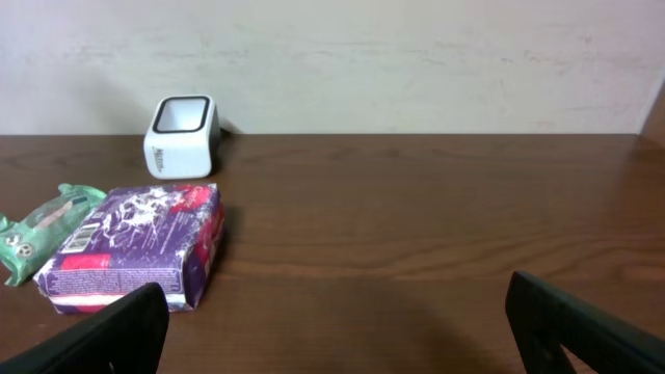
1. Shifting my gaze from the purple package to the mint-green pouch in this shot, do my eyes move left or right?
left
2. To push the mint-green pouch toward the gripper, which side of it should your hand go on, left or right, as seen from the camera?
left
